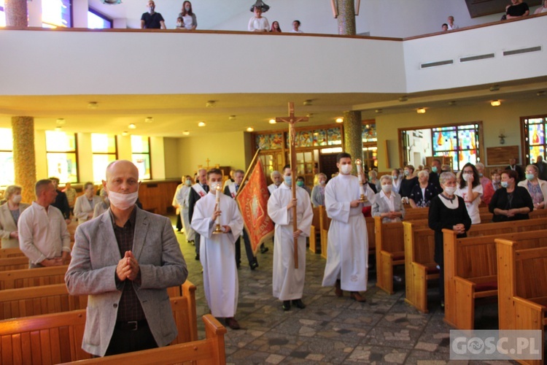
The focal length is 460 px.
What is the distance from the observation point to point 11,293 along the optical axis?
142 inches

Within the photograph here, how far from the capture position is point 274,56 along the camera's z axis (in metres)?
9.87

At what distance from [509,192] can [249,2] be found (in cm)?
1275

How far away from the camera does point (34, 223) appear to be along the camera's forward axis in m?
4.54

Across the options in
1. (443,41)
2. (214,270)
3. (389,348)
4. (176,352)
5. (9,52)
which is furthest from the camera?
(443,41)

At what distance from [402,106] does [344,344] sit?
31.1 feet

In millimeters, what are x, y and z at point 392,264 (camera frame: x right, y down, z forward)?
(1604, 1111, 6238)

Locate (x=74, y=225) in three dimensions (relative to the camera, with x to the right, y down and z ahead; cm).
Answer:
(-361, 77, 834)

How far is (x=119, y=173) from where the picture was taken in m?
2.34

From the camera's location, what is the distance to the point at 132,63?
9.13 meters

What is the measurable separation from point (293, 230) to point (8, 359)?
352cm

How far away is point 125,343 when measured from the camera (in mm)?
2361

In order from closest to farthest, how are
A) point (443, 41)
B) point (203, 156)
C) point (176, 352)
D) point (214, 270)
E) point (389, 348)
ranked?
point (176, 352) < point (389, 348) < point (214, 270) < point (443, 41) < point (203, 156)

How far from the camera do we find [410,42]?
1058 cm

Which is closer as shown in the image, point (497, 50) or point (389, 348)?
point (389, 348)

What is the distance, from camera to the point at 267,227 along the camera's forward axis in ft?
20.5

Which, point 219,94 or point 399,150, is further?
point 399,150

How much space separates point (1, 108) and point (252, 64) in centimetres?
569

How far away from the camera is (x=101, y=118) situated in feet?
40.8

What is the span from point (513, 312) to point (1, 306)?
4.29m

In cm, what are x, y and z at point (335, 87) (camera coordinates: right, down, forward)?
(138, -210, 1017)

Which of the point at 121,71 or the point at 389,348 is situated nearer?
the point at 389,348

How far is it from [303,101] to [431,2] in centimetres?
609
